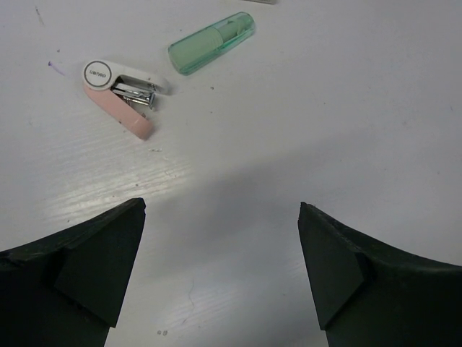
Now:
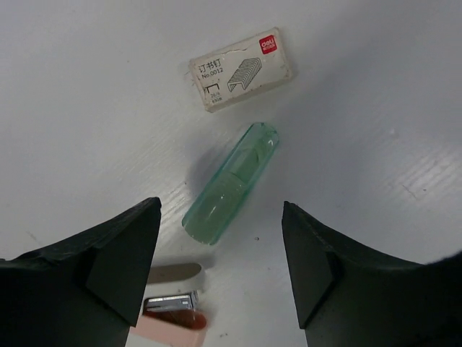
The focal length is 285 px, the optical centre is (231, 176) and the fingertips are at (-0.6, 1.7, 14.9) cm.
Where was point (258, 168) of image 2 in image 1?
[235, 37]
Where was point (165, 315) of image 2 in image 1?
[124, 100]
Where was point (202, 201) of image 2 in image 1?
[188, 40]
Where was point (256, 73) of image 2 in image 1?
out of view
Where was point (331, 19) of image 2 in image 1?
out of view
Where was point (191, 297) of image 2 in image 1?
[151, 95]
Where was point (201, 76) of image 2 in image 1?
out of view
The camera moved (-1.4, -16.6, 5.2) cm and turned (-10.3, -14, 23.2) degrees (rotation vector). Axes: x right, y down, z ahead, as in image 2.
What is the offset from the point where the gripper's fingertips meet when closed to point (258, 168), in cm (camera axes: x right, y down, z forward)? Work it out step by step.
Match in image 1: (235, 37)
Lens distortion: small
With the camera's turn undone = (235, 37) rotated by (10.3, 14, -23.2) degrees = (235, -37)
Parallax in y = -37 - 168 = -205 px
Pixels from centre = -37 - 176 = -213 px
Depth = (focal length × move down - pixels from centre × move ahead) / parallax = (285 × (-16.6) - (-213) × 5.2) / (-205) = (-4731 - (-1107.6)) / (-205) = -3623.4 / (-205) = 17.7 cm
Right of the camera = (x - centre x) × depth / focal length = (258 - 231) × 17.7 / 285 = 1.7 cm
Down from the camera = (y - centre y) × depth / focal length = (168 - 176) × 17.7 / 285 = -0.5 cm
Offset = (right, down, depth) - fingertips = (1.7, -0.5, 17.7) - (-0.6, 1.7, 14.9) = (2.3, -2.2, 2.8) cm
If I closed now, would that point be between the fingertips? no
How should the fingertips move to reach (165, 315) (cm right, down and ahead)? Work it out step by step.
Match in image 1: (124, 100)
Lens distortion: small
With the camera's turn undone = (124, 100) rotated by (10.3, 14, -23.2) degrees = (163, 86)
Parallax in y = 86 - 315 = -229 px
Pixels from centre = 86 - 176 = -90 px
Depth = (focal length × move down - pixels from centre × move ahead) / parallax = (285 × (-16.6) - (-90) × 5.2) / (-229) = (-4731 - (-468)) / (-229) = -4263 / (-229) = 18.6 cm
Right of the camera = (x - centre x) × depth / focal length = (165 - 231) × 18.6 / 285 = -4.3 cm
Down from the camera = (y - centre y) × depth / focal length = (315 - 176) × 18.6 / 285 = 9.1 cm
Offset = (right, down, depth) - fingertips = (-4.3, 9.1, 18.6) - (-0.6, 1.7, 14.9) = (-3.7, 7.4, 3.7) cm
If I closed now, would that point be between the fingertips? no
